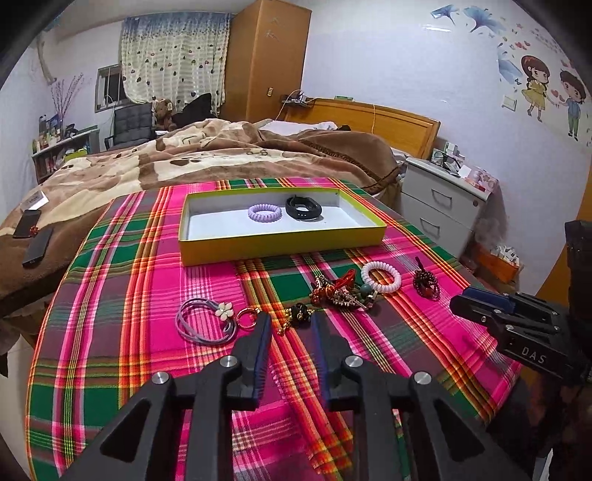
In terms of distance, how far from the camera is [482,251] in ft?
2.768

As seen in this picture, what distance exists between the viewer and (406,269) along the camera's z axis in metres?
0.292

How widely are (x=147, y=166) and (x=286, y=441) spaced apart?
929mm

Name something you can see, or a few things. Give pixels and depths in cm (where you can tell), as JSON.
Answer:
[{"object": "yellow box", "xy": [281, 248], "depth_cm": 27.1}, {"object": "purple coil band", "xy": [263, 213]}, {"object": "black strap", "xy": [304, 207]}, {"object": "flower", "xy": [207, 322], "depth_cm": 18.7}, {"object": "small dark-and-gold trinket", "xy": [296, 313], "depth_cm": 19.8}]

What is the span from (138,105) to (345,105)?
2.065 metres

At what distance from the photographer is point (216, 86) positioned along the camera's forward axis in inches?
76.23

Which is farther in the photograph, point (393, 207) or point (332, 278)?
point (393, 207)

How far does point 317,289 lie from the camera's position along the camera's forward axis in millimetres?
224

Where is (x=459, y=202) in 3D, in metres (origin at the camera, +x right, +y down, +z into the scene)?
(0.679, -0.232, 0.729)

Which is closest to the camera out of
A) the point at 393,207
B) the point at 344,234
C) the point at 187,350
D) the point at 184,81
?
the point at 187,350

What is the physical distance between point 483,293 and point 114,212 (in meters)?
0.554

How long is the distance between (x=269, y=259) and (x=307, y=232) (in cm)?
5.6

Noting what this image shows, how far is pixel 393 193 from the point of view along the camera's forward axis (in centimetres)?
93.8

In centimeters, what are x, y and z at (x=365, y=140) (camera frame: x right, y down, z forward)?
(33.6, -55.1, 91.9)

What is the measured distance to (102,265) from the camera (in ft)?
0.705

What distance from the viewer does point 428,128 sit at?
0.997 metres

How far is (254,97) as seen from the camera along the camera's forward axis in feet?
5.483

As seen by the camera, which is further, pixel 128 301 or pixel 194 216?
pixel 194 216
